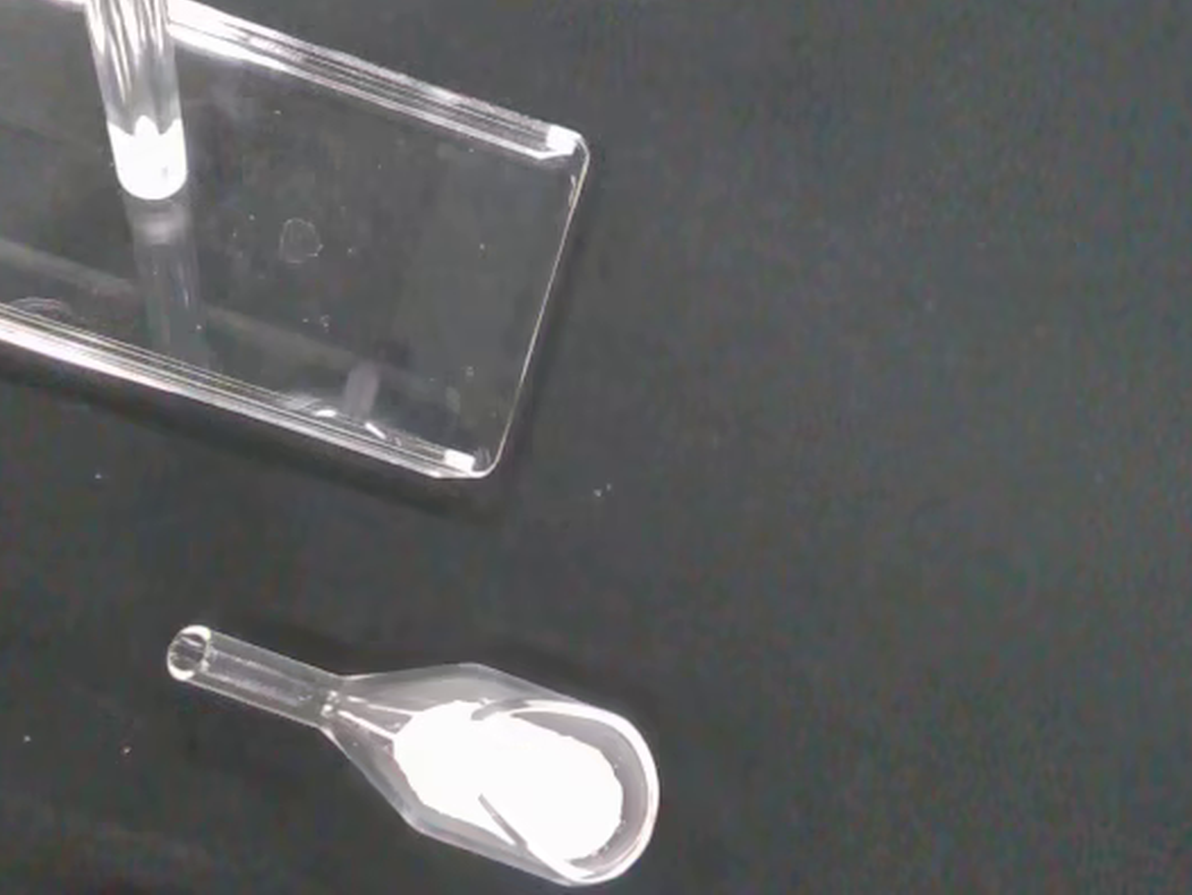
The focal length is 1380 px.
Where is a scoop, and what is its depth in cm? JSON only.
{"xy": [486, 771], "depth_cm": 29.4}
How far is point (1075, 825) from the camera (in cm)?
32.1
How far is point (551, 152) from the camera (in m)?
0.360
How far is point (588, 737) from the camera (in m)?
0.297
